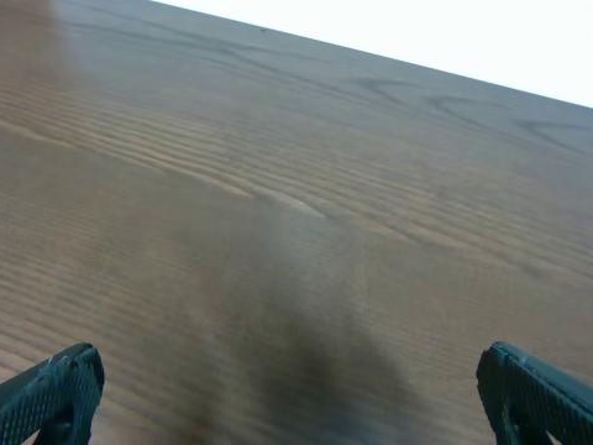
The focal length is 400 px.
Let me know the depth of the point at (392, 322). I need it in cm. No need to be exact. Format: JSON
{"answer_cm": 26}

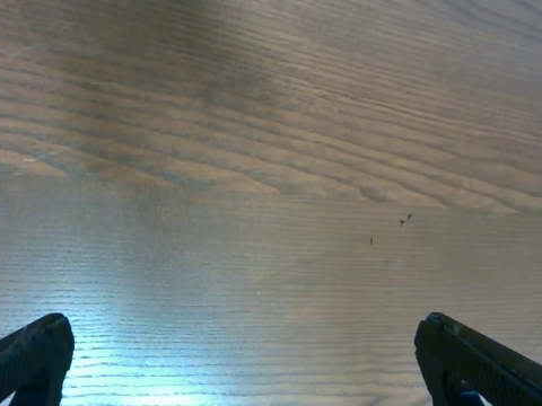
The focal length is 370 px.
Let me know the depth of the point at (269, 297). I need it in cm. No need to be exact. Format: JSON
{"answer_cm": 30}

